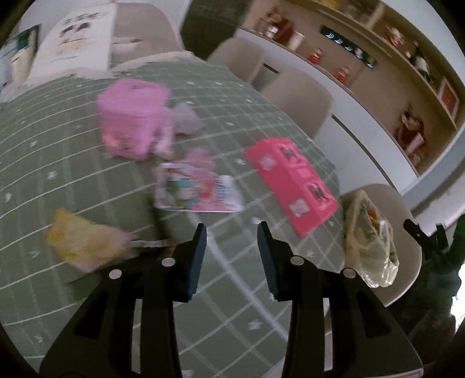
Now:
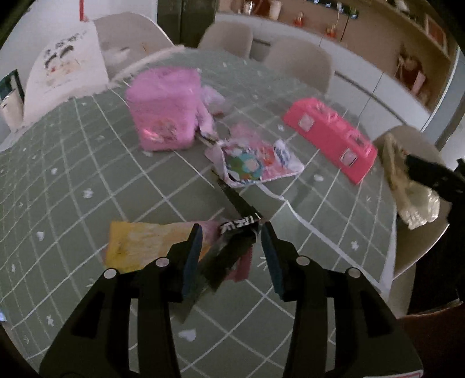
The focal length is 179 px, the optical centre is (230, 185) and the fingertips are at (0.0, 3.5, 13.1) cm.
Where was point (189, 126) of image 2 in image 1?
[143, 143]
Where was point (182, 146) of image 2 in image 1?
[137, 157]
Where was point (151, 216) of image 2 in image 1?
[88, 213]
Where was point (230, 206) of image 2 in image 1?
[155, 225]
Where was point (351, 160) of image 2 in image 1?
[302, 211]
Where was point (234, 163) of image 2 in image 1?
[174, 187]
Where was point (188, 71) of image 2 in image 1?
[156, 91]
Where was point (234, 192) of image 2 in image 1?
[157, 216]
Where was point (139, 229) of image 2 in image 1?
[76, 221]
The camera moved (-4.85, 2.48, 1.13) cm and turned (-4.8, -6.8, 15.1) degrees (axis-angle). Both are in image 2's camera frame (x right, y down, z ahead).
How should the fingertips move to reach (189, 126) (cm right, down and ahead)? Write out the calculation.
Match in image 1: (143, 143)
Lens distortion: too large to triangulate
Depth by eye: about 19.3 cm
Right of the camera: about -4.7 cm
Down from the camera: about -6.7 cm
From the fingertips = (right, down, depth) - fingertips = (-4.7, -6.7, 19.3) - (0.0, 3.5, 13.1) = (-4.7, -10.2, 6.2) cm
Between the fingers? no
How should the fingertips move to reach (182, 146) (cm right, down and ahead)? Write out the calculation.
Match in image 1: (137, 157)
Lens distortion: too large to triangulate
Depth by eye: about 21.5 cm
Right of the camera: about -6.0 cm
Down from the camera: about -5.0 cm
From the fingertips = (right, down, depth) - fingertips = (-6.0, -5.0, 21.5) - (0.0, 3.5, 13.1) = (-6.0, -8.5, 8.4) cm
Between the fingers? no
